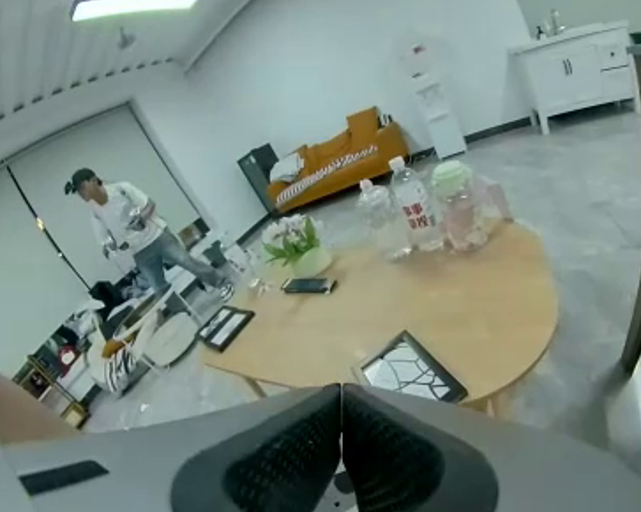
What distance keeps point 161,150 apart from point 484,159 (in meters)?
3.891

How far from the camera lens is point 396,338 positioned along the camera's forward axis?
16.72 inches

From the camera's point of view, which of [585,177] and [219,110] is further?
[219,110]

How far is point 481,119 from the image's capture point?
2358 millimetres

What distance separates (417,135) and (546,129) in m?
1.387

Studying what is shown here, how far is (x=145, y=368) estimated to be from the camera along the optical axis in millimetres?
2051

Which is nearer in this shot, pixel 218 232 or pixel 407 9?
pixel 407 9

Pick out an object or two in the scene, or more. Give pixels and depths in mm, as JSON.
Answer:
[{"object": "worktop", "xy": [505, 297], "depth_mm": 372}]

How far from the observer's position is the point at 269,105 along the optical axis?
334.7cm

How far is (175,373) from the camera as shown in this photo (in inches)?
69.79

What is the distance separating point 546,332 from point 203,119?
4.515 meters

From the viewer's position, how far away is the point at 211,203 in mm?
3701

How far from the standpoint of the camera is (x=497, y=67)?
1977 millimetres

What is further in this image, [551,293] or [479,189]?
[479,189]

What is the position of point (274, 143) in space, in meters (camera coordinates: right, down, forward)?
(-0.682, -1.620, 3.697)

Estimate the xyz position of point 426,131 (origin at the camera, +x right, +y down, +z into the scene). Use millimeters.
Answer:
(1185, -1427, 2723)

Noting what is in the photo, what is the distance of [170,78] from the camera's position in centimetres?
325.4

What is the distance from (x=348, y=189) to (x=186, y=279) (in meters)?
2.354
